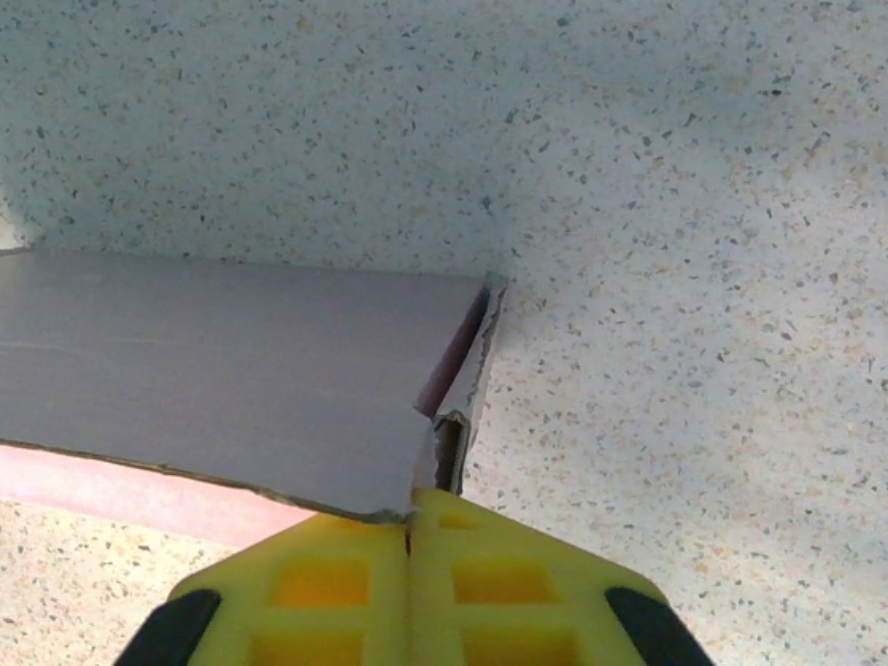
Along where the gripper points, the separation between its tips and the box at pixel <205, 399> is 2.5 centimetres.
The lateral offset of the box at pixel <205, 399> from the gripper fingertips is 3.7 centimetres to the left.
